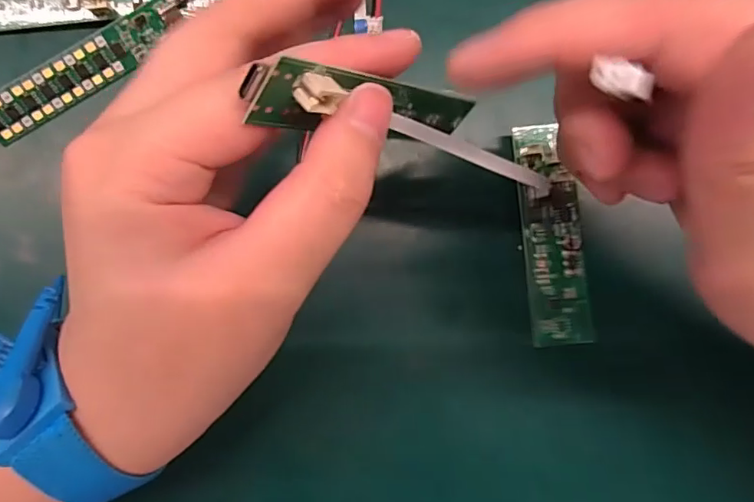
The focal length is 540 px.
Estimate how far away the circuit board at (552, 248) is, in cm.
20.4
